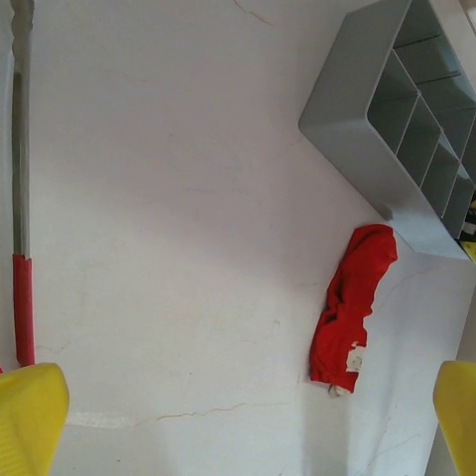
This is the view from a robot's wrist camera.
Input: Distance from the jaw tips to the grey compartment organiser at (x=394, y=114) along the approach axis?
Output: ~33.4 cm
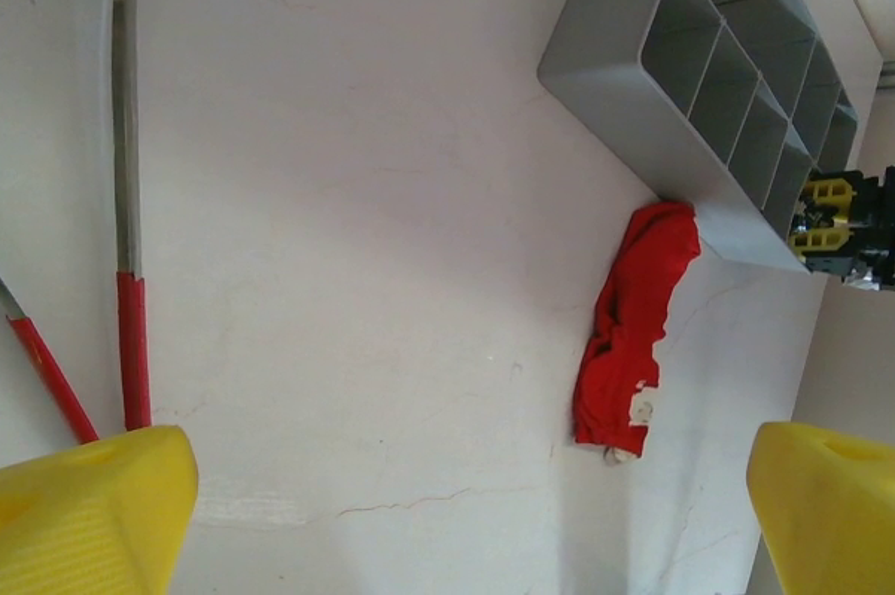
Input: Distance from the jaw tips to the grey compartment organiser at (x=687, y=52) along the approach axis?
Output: ~32.9 cm
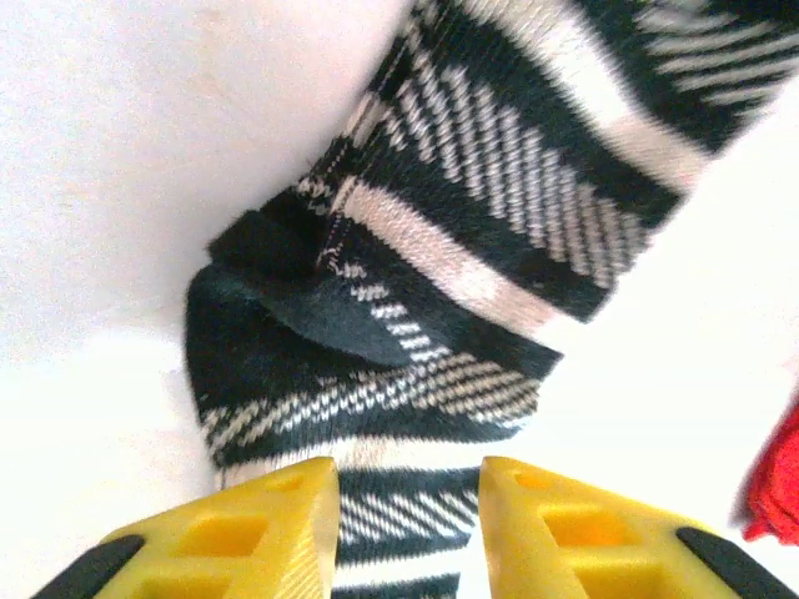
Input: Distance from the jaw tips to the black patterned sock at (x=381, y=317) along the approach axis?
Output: ~3.7 cm
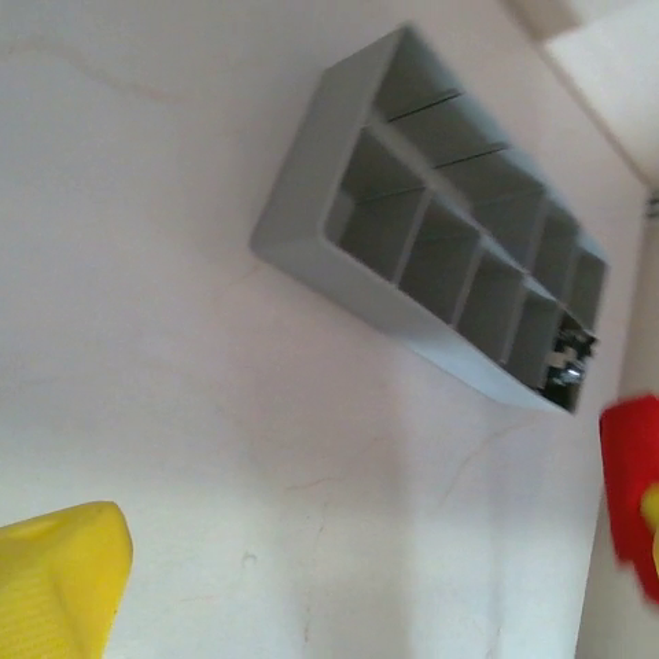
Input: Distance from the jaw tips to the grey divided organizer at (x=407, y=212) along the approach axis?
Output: ~27.3 cm
